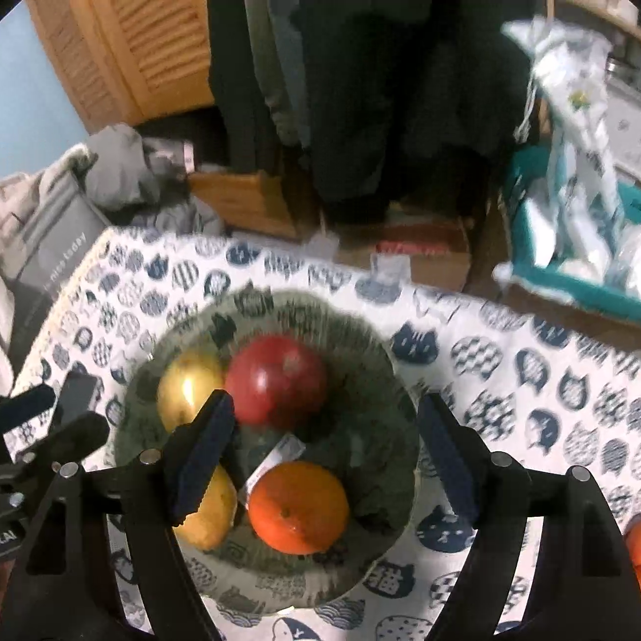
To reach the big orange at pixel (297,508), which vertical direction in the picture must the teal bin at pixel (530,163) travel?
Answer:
down
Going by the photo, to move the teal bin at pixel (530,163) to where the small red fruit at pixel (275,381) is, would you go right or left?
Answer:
left
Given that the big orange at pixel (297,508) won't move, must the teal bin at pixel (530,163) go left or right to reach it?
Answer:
left
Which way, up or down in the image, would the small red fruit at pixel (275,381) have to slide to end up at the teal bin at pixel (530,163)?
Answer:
up
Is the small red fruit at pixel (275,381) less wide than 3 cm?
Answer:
no
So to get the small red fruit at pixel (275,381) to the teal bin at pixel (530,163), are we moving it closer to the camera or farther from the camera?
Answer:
farther
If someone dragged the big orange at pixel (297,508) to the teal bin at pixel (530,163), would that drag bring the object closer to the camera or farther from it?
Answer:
farther
